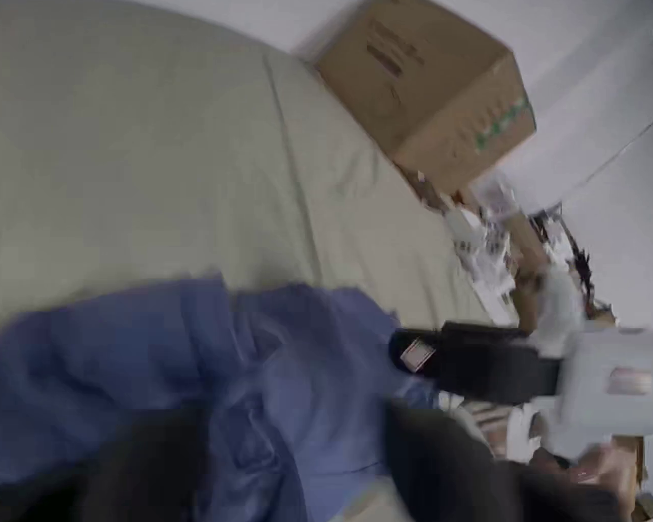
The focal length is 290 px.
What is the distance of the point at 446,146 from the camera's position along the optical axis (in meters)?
0.821

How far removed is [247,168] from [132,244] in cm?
18.1

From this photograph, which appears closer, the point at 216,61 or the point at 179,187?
the point at 179,187

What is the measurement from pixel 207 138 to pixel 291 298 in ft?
0.741

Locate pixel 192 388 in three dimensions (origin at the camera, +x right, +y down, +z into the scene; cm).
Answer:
(-7.6, 7.4, 14.4)

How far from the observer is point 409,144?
0.763m

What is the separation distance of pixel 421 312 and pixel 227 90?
47.4cm

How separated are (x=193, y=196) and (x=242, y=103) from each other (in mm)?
258

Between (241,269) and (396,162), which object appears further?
(396,162)

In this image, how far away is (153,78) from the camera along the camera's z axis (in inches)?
12.22

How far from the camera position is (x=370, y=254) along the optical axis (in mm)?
401

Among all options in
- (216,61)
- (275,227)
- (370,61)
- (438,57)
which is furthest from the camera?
(370,61)

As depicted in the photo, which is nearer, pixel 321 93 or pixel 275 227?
pixel 275 227

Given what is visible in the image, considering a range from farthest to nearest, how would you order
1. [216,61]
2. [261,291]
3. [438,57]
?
[438,57]
[216,61]
[261,291]

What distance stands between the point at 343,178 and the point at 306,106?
0.826ft

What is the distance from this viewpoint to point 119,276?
0.164 meters

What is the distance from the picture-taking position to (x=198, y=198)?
0.251m

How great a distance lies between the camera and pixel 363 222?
0.440 m

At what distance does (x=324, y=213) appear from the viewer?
14.92 inches

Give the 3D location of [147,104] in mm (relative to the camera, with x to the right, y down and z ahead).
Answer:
(-211, -197, 274)

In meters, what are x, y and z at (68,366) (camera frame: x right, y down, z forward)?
(-0.137, 0.055, 0.104)

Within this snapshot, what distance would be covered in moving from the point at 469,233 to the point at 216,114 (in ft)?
2.376

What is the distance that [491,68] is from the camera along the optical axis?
567 mm
